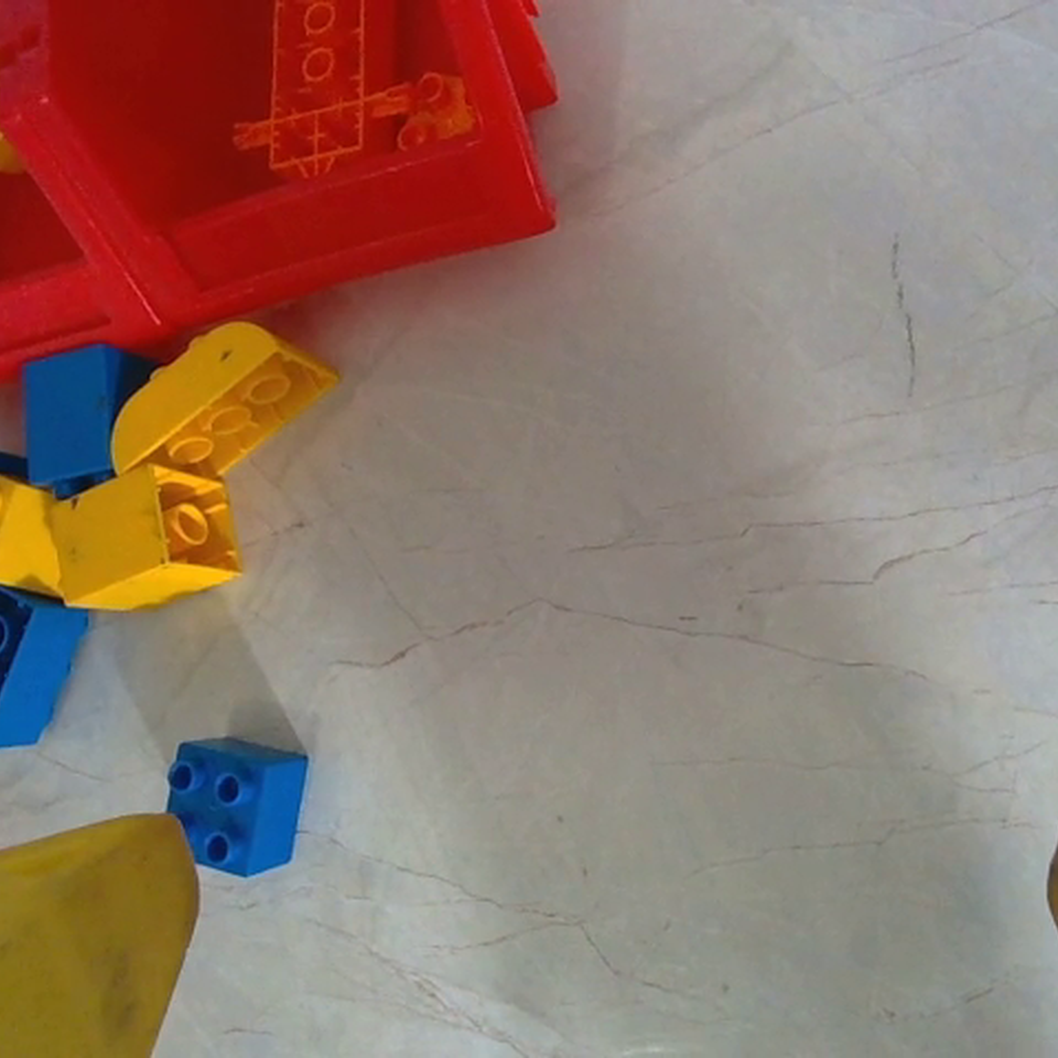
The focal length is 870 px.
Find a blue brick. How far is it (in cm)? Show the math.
Location: (236, 792)
Edges: (171, 795), (299, 819)
Apparent span = √((299 − 171)² + (819 − 795)²) = 130 px
Physical span ≈ 3.6 cm
Depth = focal length × physical span ÷ apparent span = 870 × 3.6 ÷ 130 = 24.1 cm
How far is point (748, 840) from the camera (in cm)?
21.8
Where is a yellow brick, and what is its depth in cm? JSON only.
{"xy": [3, 545], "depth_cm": 26.6}
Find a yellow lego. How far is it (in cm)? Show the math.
Location: (212, 406)
Edges: (177, 362), (250, 451)
Apparent span = √((250 − 177)² + (451 − 362)²) = 115 px
Physical span ≈ 3.6 cm
Depth = focal length × physical span ÷ apparent span = 870 × 3.6 ÷ 115 = 27.2 cm
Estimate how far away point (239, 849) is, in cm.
23.6
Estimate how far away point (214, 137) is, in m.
0.267
